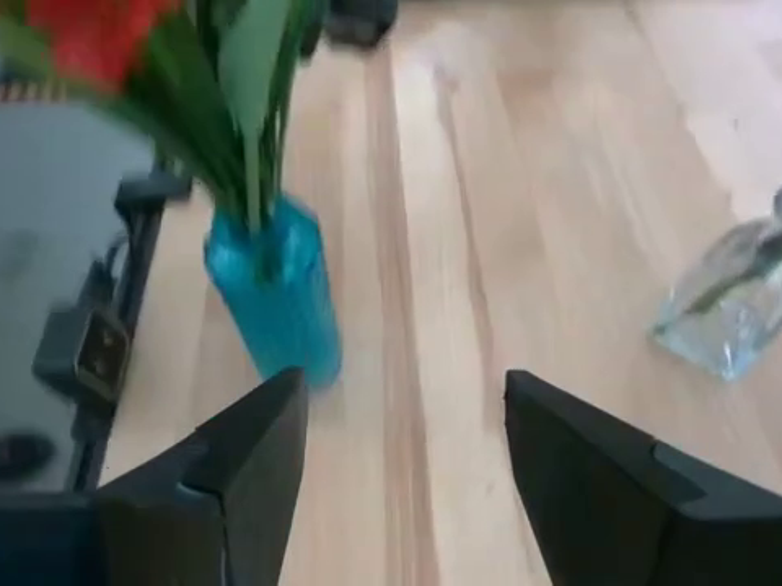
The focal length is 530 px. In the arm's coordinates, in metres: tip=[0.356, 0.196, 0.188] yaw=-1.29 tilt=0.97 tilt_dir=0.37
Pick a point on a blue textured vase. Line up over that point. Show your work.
Blue textured vase: at (267, 271)
Going straight down, the gripper lands at: (426, 544)
Error right in the image ≈ -0.060 m
Error up in the image ≈ 0.090 m
Image right, in the arm's axes = (cos(yaw), sin(yaw)) = (cos(-1.29), sin(-1.29)) = (0.277, -0.961)
Image up, in the arm's axes = (-sin(yaw), cos(yaw)) = (0.961, 0.277)
Move = error right × image right + error up × image up = -0.060 × (0.277, -0.961) + 0.090 × (0.961, 0.277) = (0.070, 0.083) m
Target = tip + move = (0.356, 0.196) + (0.070, 0.083) = (0.426, 0.279) m
Distance to move = √(0.070² + 0.083²) = 0.109 m
Lined up before the move (within 0.02 m)? 0.109 ≥ 0.02, so no
